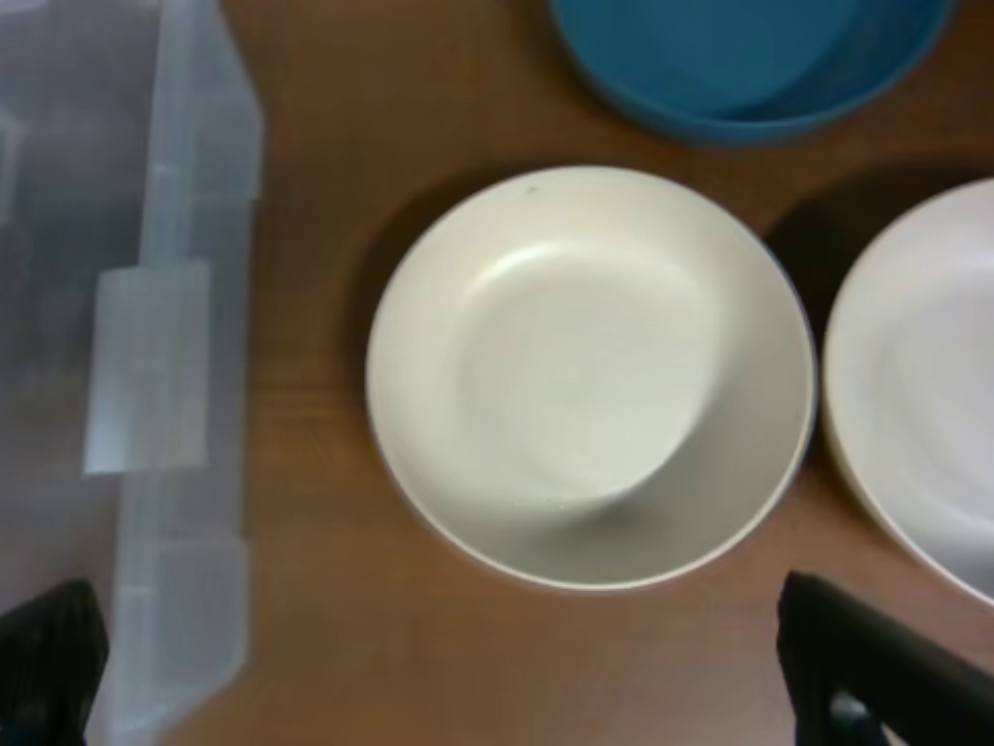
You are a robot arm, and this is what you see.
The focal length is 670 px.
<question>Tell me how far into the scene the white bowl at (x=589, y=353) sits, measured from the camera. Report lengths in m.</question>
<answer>Approximately 0.363 meters</answer>
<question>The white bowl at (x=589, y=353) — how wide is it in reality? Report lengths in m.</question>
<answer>Approximately 0.208 meters</answer>
